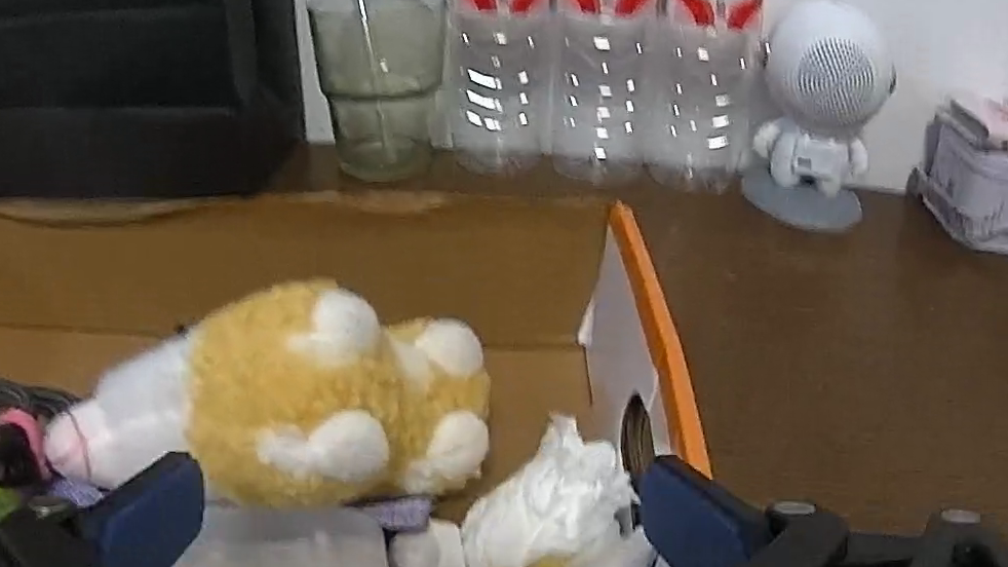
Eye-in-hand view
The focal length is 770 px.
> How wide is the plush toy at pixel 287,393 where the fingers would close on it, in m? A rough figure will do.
roughly 0.06 m
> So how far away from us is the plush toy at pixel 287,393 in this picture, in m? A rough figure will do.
roughly 0.18 m
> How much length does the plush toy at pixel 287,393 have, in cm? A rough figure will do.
roughly 12 cm
